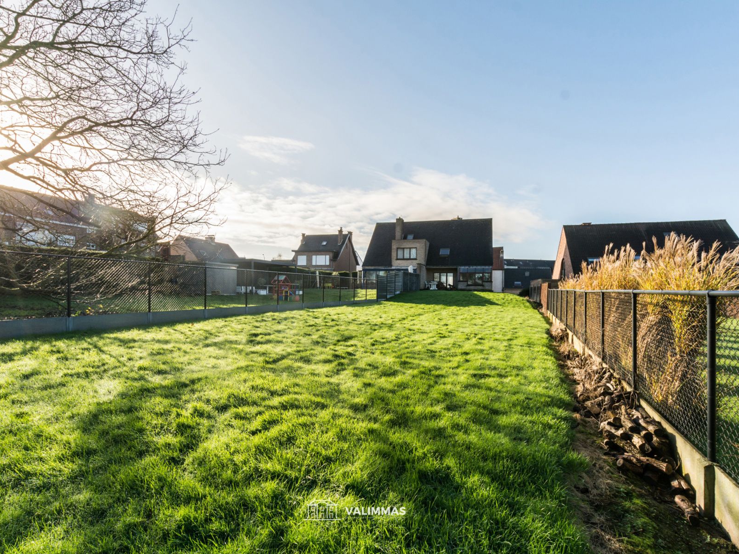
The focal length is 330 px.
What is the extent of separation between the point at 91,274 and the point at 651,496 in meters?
9.84

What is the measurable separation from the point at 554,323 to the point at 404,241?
23034 mm

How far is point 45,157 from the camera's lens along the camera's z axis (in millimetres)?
6358

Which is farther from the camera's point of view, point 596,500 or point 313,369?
point 313,369

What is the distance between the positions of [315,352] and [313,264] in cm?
3889

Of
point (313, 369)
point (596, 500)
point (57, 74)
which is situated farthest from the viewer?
point (57, 74)

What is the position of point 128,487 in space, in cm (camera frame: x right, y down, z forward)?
(-154, 135, 205)

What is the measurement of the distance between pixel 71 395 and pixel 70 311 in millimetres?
4945

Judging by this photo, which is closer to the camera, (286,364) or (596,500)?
(596,500)

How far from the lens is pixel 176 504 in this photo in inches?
75.6

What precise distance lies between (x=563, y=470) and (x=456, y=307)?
14.5m

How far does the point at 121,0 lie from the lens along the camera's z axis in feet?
19.3

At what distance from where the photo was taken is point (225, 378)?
419cm

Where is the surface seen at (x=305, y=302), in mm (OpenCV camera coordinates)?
(-3004, 1209, 15412)

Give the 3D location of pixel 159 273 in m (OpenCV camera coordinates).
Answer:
(-5.70, -0.09, 8.75)

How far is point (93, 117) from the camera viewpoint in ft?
21.2

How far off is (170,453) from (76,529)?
705 mm

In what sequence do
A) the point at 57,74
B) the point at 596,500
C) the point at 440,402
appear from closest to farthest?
1. the point at 596,500
2. the point at 440,402
3. the point at 57,74

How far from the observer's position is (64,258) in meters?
7.07

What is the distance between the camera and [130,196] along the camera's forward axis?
22.7 ft

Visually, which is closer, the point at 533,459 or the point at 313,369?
the point at 533,459

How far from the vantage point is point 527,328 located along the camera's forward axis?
1015cm

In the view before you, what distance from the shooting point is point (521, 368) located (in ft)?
17.8
